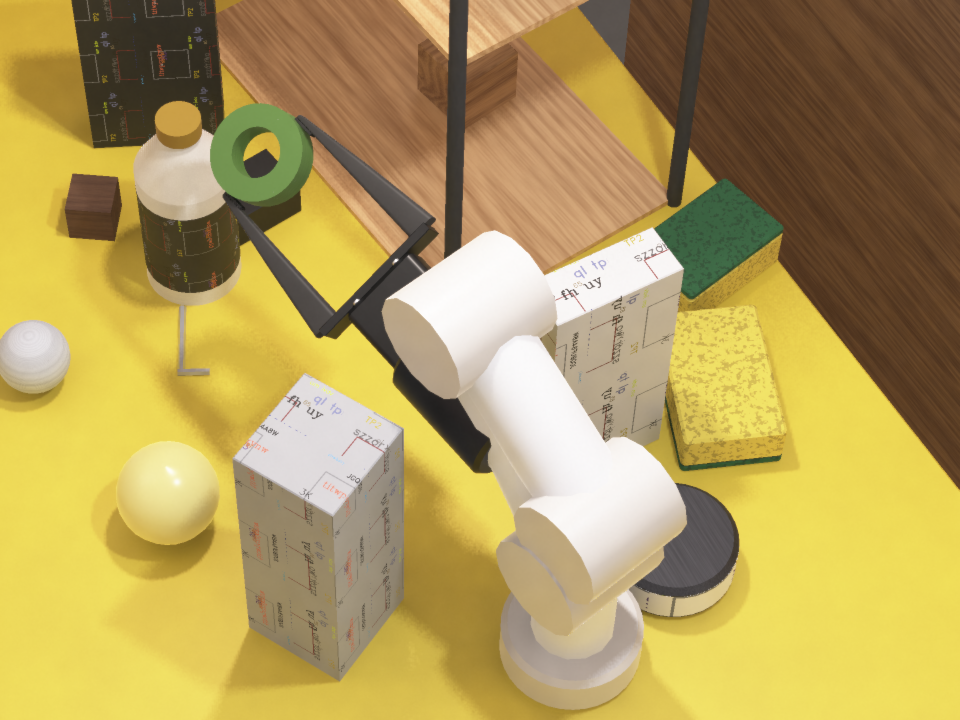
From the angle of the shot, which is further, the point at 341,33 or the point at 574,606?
the point at 341,33

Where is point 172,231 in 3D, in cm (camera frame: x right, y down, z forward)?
(-20.5, -8.6, 174.5)

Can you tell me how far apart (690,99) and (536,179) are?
15.2cm

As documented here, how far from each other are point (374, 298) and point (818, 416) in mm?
366

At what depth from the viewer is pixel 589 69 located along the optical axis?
1946 mm

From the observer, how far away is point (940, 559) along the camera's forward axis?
171.0 cm

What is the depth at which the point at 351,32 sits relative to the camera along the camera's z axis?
6.411ft

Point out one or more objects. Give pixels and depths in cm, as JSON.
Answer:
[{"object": "box", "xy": [322, 524], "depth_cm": 149.9}]

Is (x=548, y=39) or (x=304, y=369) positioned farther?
(x=548, y=39)

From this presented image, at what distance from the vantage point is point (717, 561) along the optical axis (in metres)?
1.665

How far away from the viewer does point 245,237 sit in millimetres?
1839

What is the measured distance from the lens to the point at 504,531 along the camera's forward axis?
1715mm

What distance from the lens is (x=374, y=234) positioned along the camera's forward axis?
1846 mm

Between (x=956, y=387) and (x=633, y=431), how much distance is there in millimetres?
644

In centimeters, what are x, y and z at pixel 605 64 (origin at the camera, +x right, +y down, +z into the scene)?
(9.4, -22.0, 194.9)

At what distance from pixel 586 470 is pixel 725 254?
1.158 ft

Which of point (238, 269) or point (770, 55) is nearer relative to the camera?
point (238, 269)

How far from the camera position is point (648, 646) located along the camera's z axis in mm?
1668
